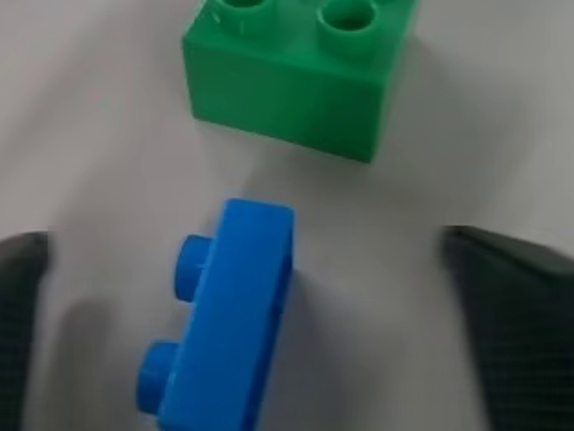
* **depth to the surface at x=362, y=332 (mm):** 104
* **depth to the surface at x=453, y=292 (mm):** 108
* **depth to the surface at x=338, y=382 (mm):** 100
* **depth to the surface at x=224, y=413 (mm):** 80
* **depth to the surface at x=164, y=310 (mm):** 104
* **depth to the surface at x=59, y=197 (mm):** 115
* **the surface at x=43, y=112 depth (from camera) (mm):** 124
